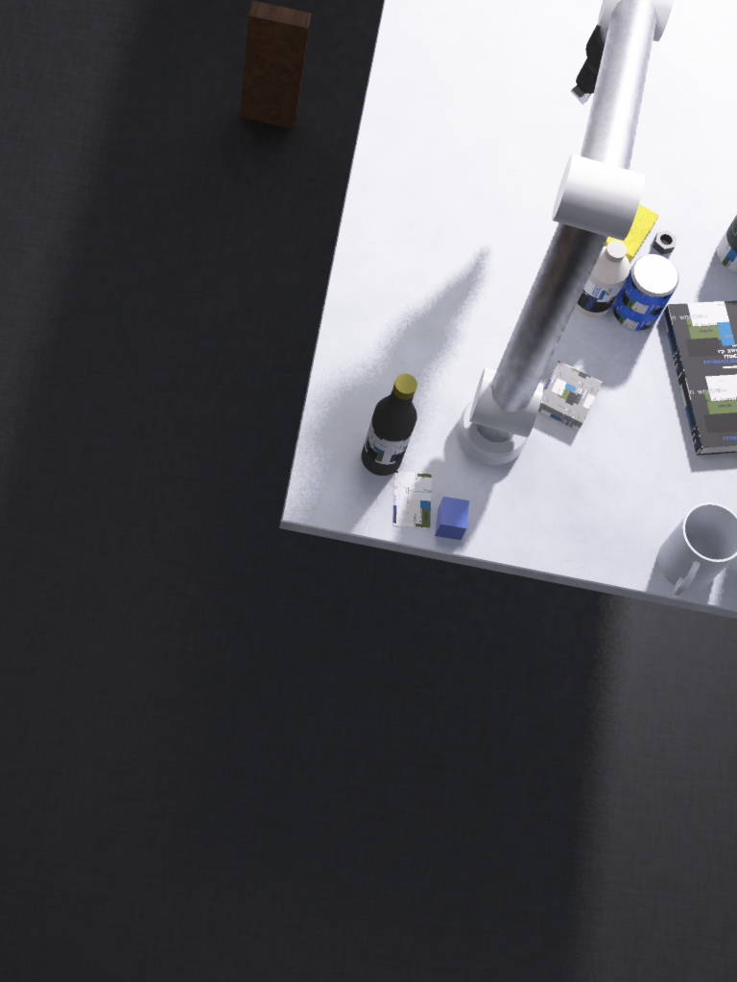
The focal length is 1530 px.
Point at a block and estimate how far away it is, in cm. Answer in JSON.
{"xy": [452, 518], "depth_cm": 216.1}
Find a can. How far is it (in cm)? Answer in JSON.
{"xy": [645, 292], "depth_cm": 228.2}
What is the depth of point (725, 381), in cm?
233.3
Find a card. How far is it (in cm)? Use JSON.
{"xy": [412, 500], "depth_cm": 221.2}
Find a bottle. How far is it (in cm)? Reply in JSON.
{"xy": [605, 281], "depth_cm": 228.7}
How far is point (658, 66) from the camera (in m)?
2.598
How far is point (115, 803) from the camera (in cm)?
290.8
